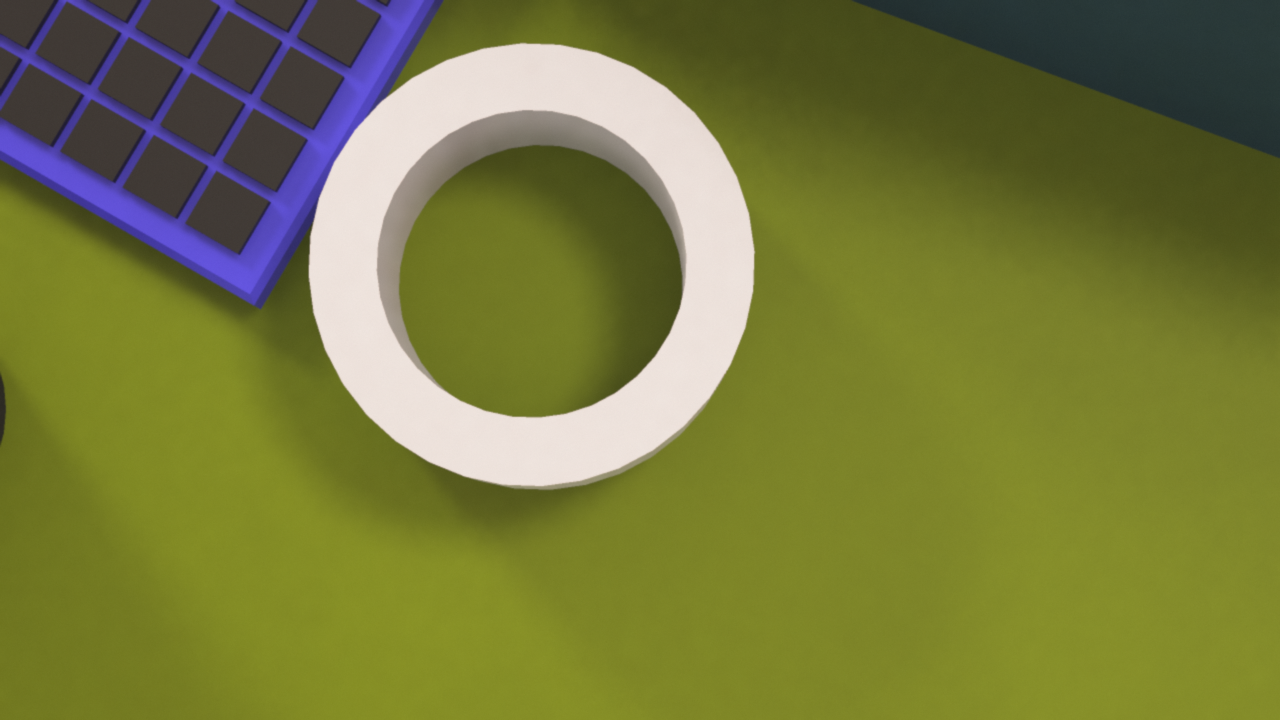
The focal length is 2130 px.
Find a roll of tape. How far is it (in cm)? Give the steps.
Position in the image: (471, 129)
Edges: (326, 182), (737, 346)
Apparent size = √((737 − 326)² + (346 − 182)²) = 443 px
Actual size ≈ 10.9 cm
Depth = focal length × actual size / apparent size = 2130 × 10.9 / 443 = 52.4 cm
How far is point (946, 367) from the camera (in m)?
0.567
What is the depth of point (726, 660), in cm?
56.1
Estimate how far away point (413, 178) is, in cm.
53.5
